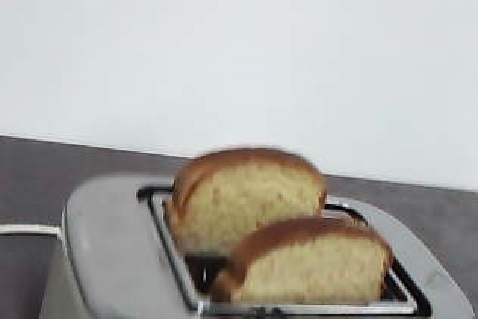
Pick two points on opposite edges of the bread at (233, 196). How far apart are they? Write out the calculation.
Actual span ≈ 9.6 cm
Opposite edges: (168, 226), (307, 163)
Span in pixels = √((307 − 168)² + (226 − 163)²) = 153 px
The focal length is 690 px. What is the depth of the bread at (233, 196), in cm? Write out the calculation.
Distance from the camera = focal length × actual span / span in pixels = 690 × 9.6 / 153 = 43.3 cm
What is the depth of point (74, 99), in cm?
79.7
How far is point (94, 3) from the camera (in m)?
0.745
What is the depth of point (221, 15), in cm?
80.7
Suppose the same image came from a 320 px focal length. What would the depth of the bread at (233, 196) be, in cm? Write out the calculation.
Distance from the camera = focal length × actual span / span in pixels = 320 × 9.6 / 153 = 20.1 cm
